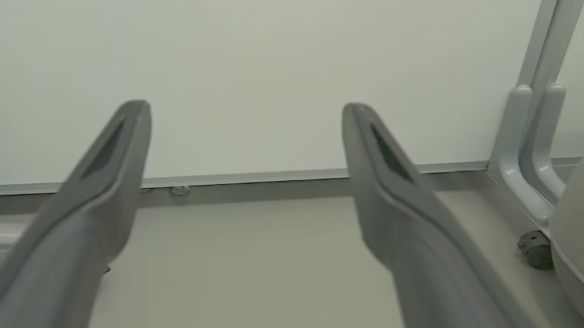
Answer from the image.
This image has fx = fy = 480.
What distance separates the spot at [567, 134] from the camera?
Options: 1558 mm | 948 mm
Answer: 948 mm
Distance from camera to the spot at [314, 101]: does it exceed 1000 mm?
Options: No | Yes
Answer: No
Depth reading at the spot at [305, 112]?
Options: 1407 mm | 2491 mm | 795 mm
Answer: 795 mm
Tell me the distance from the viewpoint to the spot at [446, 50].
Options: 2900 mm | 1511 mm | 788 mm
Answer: 788 mm
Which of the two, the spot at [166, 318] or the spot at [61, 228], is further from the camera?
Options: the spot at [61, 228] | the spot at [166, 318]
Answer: the spot at [166, 318]
